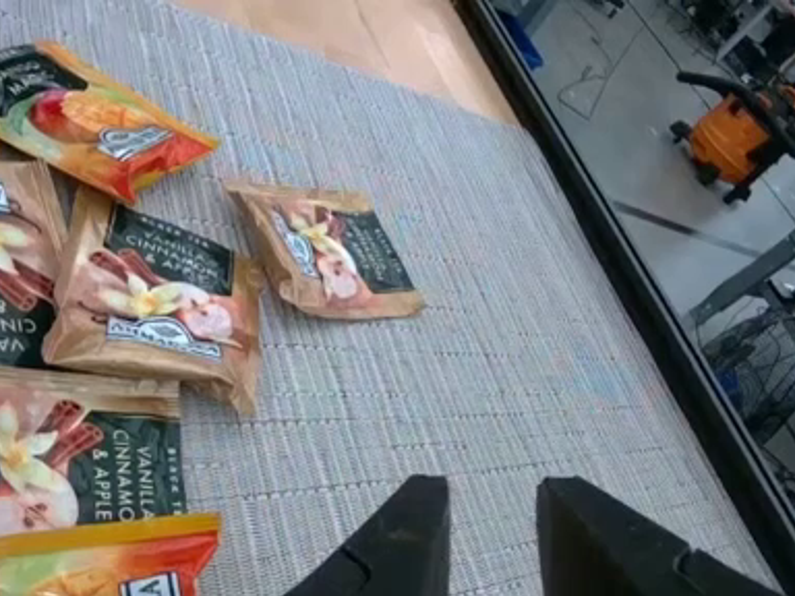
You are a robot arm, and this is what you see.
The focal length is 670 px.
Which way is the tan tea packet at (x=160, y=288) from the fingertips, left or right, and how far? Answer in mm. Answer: It's 96 mm to the left.
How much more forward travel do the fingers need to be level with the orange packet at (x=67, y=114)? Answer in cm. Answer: Approximately 15.0 cm.
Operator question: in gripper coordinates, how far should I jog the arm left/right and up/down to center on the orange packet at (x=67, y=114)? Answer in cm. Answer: Move the gripper 13.5 cm to the left and 5.9 cm up.
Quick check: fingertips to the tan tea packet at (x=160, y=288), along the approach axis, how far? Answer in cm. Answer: 11.4 cm or so.
